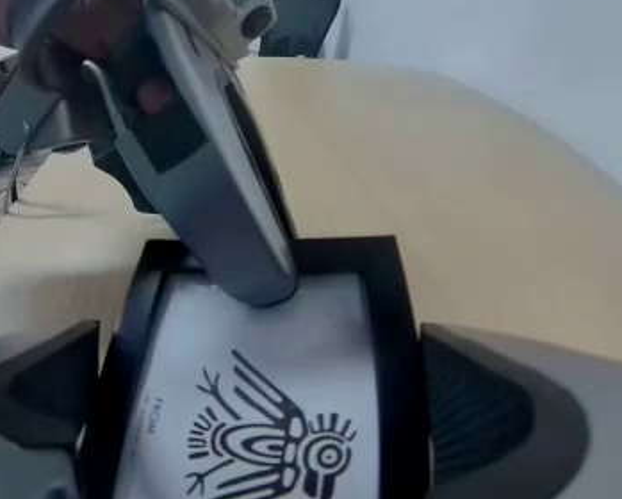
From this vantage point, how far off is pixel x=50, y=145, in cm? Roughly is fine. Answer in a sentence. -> Pixel x=50, y=145 sits 8 centimeters from the camera.
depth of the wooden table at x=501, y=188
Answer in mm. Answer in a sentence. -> The wooden table at x=501, y=188 is at a depth of 304 millimeters.
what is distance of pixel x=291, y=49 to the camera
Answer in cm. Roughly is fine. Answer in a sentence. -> In this image, the depth of pixel x=291, y=49 is roughly 112 centimeters.
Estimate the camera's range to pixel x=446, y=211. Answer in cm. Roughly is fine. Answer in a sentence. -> Pixel x=446, y=211 appears at a camera distance of 26 centimeters.
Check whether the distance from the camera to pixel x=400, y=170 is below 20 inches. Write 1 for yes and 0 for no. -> 1
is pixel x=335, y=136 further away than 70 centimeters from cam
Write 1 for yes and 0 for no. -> 0
